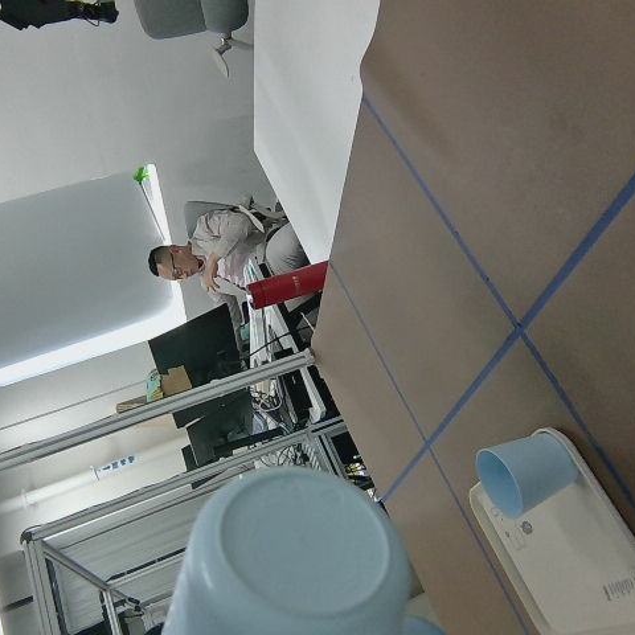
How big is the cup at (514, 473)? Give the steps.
Physical span: about 10.2 cm
Endpoints: (486, 492), (561, 443)
Span in the image = sqrt((561 - 486)^2 + (492 - 443)^2) = 90 px
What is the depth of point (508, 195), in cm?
62.3
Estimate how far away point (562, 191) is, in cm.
54.9
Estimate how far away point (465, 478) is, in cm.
93.1
